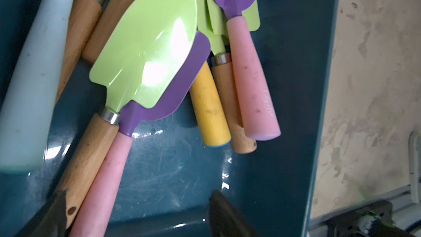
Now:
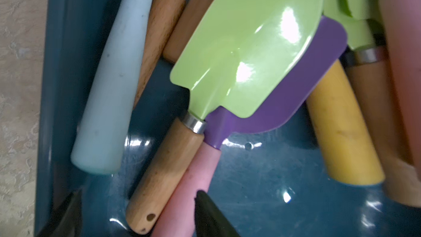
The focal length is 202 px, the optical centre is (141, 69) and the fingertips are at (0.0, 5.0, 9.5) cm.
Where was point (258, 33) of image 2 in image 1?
[157, 40]
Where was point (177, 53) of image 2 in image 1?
[95, 55]
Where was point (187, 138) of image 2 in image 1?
[105, 129]
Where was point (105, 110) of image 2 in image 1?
[25, 107]
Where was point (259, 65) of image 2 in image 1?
[159, 65]
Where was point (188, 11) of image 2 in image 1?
[104, 19]
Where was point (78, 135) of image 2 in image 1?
out of view
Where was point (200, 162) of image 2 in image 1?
[116, 149]
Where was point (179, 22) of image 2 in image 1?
[97, 27]
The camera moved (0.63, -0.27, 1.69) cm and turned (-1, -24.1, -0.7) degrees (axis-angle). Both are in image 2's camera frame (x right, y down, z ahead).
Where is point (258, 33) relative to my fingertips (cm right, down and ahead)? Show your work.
Match in image 1: (157, 40)
Lens distortion: small
Without the rotation = (157, 40) rotated by (1, 24.1, 0.7) degrees = (252, 33)
Disparity in x = 252 − 258 = -6 px, too small to triangulate
Depth by eye ≈ 11.2 cm
Right of the camera = (x − centre x) × depth / focal length = (258 − 141) × 11.2 / 202 = 6.5 cm
Down from the camera = (y − centre y) × depth / focal length = (33 − 69) × 11.2 / 202 = -2.0 cm
Offset = (right, down, depth) − fingertips = (6.5, -2.0, 11.2) − (0.0, 5.0, 9.5) = (6.5, -7.0, 1.7) cm
Would the fingertips close on that exact spot? no
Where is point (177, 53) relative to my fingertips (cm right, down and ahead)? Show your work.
Match in image 1: (95, 55)
Lens distortion: small
Without the rotation = (95, 55) rotated by (1, 24.1, 0.7) degrees = (181, 51)
Disparity in x = 181 − 177 = 4 px, too small to triangulate
Depth by eye ≈ 12.1 cm
Right of the camera = (x − centre x) × depth / focal length = (177 − 141) × 12.1 / 202 = 2.2 cm
Down from the camera = (y − centre y) × depth / focal length = (53 − 69) × 12.1 / 202 = -1.0 cm
Offset = (right, down, depth) − fingertips = (2.2, -1.0, 12.1) − (0.0, 5.0, 9.5) = (2.2, -6.0, 2.6) cm
Would the fingertips close on that exact spot? no
